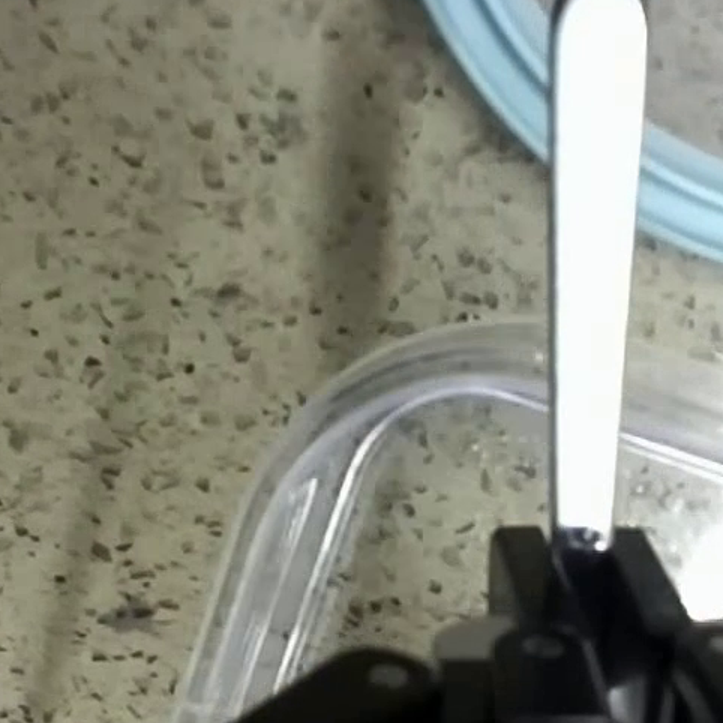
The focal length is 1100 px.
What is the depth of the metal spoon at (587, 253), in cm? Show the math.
Real size ≈ 1.1 cm
Opposite edges: (549, 253), (633, 254)
Size in the image = √((633 − 549)² + (254 − 253)²) = 84 px
Distance = focal length × real size ÷ size in the image = 1100 × 1.1 ÷ 84 = 14.4 cm
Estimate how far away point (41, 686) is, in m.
0.248
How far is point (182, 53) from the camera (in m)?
0.213
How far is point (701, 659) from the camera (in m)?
0.136
